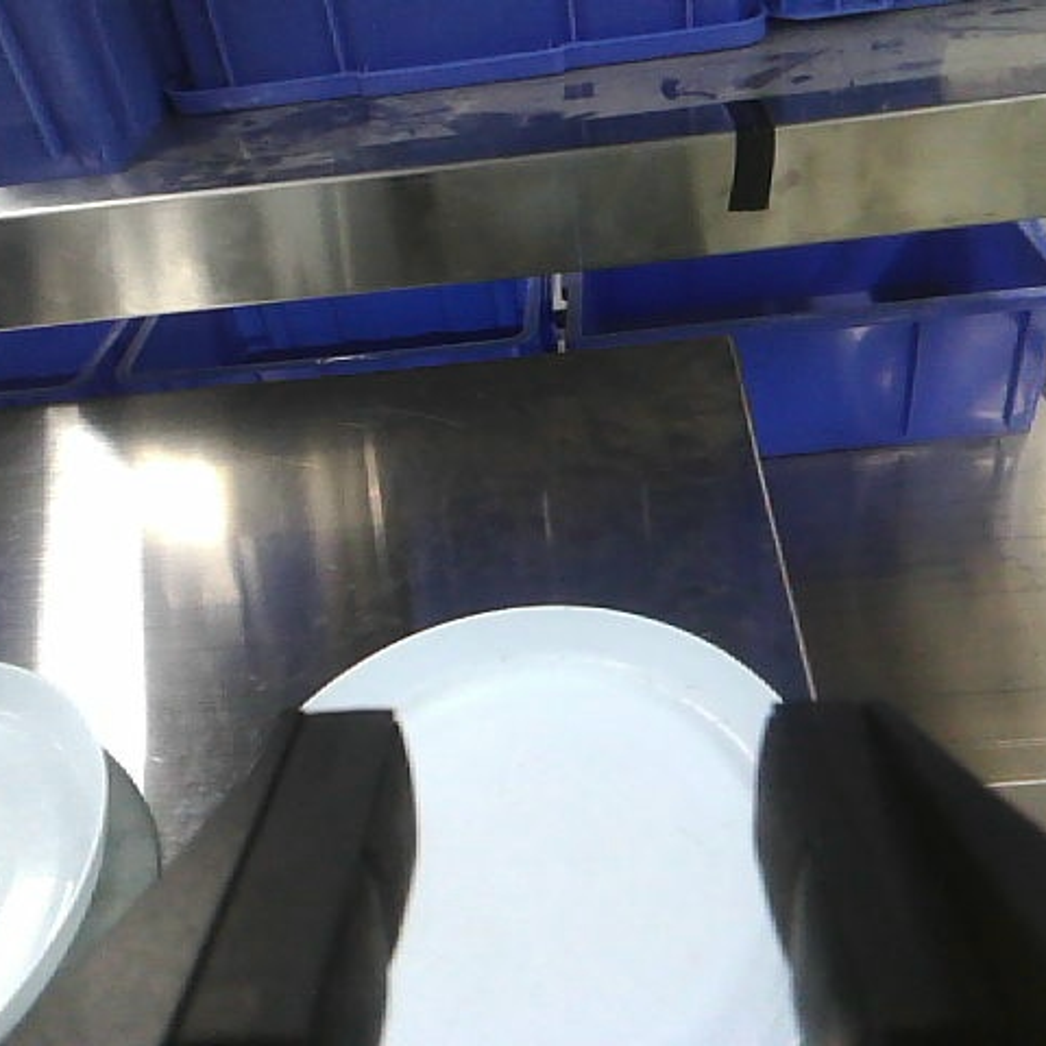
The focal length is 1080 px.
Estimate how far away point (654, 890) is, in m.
0.314
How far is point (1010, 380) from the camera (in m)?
1.054
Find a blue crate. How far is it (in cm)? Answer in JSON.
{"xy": [885, 338], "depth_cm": 101.9}
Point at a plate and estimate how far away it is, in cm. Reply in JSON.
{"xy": [587, 909], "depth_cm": 31.2}
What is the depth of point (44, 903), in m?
0.336
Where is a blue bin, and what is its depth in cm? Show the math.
Location: (232, 349)
Edge pixels: (122, 357), (545, 315)
Apparent size = sqrt((545 - 122)^2 + (357 - 315)^2) = 425 px
True size: about 44.6 cm
Depth = focal length * true size / apparent size = 1080 * 44.6 / 425 = 113.3 cm
